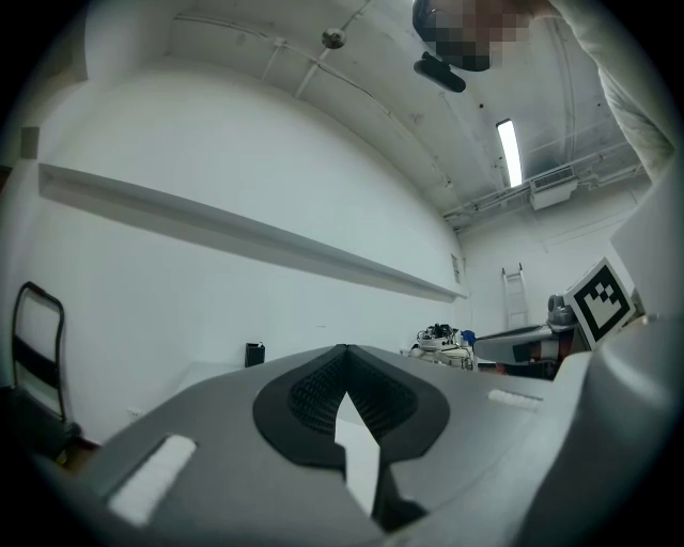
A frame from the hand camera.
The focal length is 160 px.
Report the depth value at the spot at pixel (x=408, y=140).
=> roughly 3.66 m
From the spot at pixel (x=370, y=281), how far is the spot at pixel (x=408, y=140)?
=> roughly 4.16 m
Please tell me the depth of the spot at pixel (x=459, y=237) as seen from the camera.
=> roughly 7.70 m
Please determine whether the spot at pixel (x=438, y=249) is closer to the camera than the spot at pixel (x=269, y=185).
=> no
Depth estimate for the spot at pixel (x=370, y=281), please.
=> roughly 3.04 m
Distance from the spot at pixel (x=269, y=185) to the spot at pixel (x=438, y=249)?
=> roughly 5.23 m
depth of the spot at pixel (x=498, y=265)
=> roughly 6.03 m
